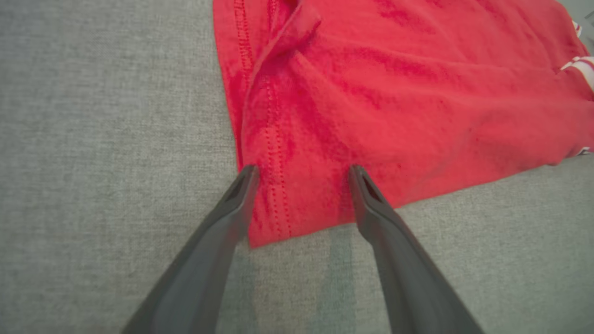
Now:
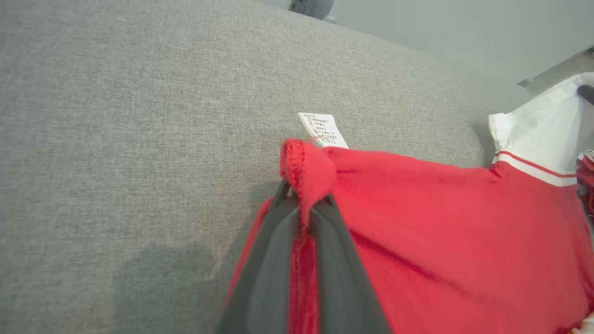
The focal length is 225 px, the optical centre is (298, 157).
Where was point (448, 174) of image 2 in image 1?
out of view
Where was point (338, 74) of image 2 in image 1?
out of view
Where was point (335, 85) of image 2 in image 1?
out of view
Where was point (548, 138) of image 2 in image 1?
out of view
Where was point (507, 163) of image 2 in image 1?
out of view
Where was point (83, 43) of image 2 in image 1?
out of view
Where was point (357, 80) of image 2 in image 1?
out of view
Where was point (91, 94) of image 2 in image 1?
out of view
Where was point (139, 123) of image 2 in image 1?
out of view
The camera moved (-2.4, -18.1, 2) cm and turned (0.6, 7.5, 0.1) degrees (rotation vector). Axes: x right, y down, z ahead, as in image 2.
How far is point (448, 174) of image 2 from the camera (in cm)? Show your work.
Match in image 1: out of view, so can't triangulate
Depth by eye ≈ 18.8 cm
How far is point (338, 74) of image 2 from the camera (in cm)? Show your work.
Match in image 1: out of view, so can't triangulate
Depth by eye ≈ 20.7 cm
